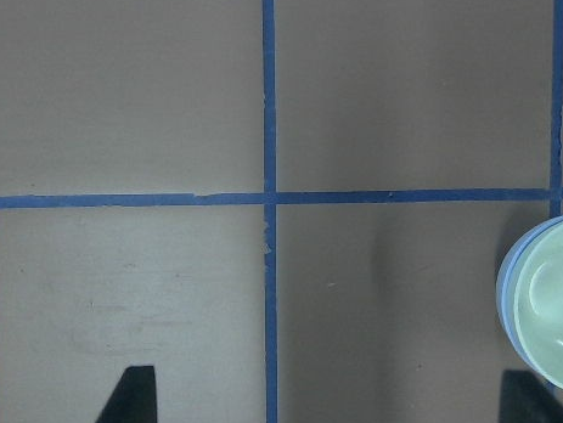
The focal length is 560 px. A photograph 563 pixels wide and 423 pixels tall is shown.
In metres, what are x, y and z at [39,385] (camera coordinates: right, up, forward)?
(-0.210, -0.151, 0.486)

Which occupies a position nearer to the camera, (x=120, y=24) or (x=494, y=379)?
(x=120, y=24)

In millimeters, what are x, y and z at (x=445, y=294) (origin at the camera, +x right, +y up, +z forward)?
(141, -71, 491)

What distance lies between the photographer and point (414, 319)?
1.612ft

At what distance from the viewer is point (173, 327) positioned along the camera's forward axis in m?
0.485

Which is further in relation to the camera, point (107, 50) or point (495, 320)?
point (495, 320)

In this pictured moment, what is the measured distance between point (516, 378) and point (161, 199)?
37.5 centimetres

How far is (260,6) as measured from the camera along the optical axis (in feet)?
1.526

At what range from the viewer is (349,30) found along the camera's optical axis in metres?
0.469

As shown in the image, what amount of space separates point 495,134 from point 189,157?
0.850 ft

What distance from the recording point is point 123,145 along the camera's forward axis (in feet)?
1.545

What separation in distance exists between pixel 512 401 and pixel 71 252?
41.1cm

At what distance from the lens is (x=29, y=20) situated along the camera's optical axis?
1.509 feet

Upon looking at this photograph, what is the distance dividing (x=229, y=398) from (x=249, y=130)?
0.232m

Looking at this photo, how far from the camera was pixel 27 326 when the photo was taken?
48.1cm

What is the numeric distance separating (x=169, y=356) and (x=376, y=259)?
0.197 m

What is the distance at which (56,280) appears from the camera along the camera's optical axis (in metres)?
0.479

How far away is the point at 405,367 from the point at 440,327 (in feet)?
0.151

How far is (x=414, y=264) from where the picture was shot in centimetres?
48.7

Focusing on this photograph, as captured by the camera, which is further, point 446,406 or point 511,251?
point 446,406

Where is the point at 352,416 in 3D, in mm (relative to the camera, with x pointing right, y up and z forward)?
(61, -178, 497)
